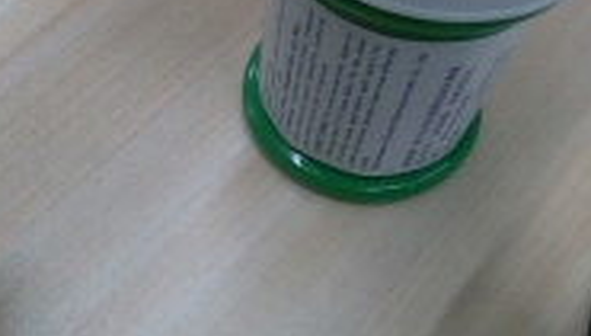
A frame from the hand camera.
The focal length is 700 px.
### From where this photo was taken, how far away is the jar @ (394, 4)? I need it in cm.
Approximately 7.5 cm

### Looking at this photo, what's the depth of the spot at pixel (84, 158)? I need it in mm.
Approximately 112 mm

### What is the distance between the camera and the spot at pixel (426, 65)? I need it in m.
Approximately 0.087 m

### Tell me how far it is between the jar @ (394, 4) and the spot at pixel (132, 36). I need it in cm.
Approximately 6.4 cm

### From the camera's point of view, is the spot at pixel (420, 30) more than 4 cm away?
Yep

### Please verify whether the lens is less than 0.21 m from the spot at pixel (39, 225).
Yep

